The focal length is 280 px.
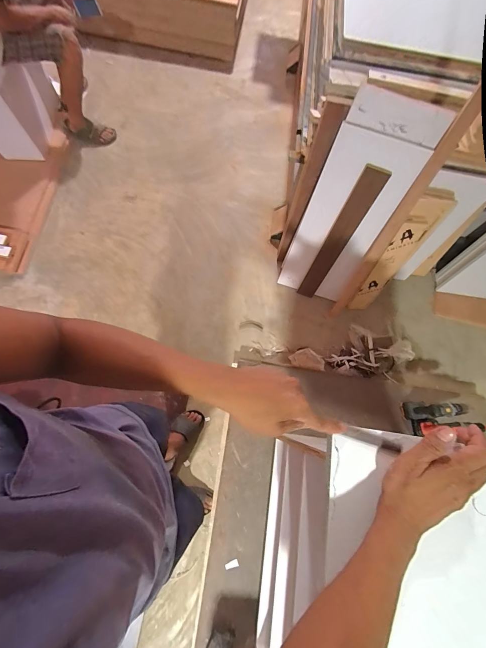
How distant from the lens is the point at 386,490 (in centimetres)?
32.1

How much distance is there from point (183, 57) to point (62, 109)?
38.37 inches

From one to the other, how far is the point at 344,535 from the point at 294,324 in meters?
1.211

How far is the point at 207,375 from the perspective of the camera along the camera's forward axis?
32.0 centimetres

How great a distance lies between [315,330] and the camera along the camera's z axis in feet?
4.880

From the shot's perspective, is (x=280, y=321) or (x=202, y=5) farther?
(x=202, y=5)

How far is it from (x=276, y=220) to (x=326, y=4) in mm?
926

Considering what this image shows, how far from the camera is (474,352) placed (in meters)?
1.497

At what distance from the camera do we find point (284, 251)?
59.52 inches

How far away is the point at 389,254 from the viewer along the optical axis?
1235 millimetres

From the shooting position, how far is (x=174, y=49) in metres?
2.071

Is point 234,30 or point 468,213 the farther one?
point 234,30

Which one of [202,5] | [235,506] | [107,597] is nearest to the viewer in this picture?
[107,597]

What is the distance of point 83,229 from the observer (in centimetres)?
162.5

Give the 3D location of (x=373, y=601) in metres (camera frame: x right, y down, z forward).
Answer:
(0.121, 0.258, 0.261)

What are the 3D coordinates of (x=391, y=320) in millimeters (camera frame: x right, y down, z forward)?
(809, -21, 1549)

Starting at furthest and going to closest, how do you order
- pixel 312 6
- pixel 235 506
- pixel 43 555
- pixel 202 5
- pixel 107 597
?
pixel 202 5
pixel 312 6
pixel 235 506
pixel 107 597
pixel 43 555

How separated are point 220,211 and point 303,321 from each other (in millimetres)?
813

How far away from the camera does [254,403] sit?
317 mm

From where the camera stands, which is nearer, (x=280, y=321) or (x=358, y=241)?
(x=358, y=241)

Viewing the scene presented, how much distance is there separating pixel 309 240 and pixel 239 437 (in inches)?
36.61

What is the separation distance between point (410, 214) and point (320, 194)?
34.6 centimetres

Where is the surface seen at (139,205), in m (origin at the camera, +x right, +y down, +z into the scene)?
(-0.610, -0.694, 1.664)
